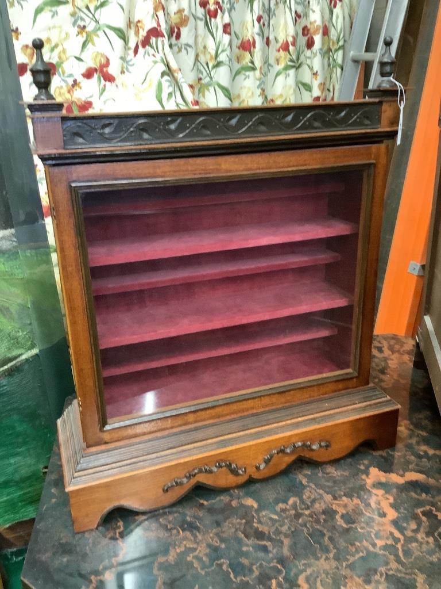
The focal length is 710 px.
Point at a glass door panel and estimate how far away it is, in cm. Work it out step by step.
Location: (222, 287)
Edges: (97, 327), (356, 245)
Apparent size = sqrt((356 - 97)^2 + (327 - 245)^2) = 272 px
Physical size: about 43.8 cm
Depth = focal length * physical size / apparent size = 710 * 43.8 / 272 = 114.3 cm
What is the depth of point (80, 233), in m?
0.99
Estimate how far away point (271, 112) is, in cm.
101.7
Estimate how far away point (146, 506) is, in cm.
109.2
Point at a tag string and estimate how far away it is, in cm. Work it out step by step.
Location: (400, 106)
Edges: (393, 73), (400, 142)
Apparent size = sqrt((400 - 393)^2 + (142 - 73)^2) = 69 px
Physical size: about 11.0 cm
Depth = focal length * physical size / apparent size = 710 * 11.0 / 69 = 113.2 cm
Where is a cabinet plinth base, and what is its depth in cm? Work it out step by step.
Location: (217, 451)
Edges: (65, 482), (396, 414)
Apparent size = sqrt((396 - 65)^2 + (482 - 414)^2) = 338 px
Physical size: about 53.0 cm
Depth = focal length * physical size / apparent size = 710 * 53.0 / 338 = 111.3 cm
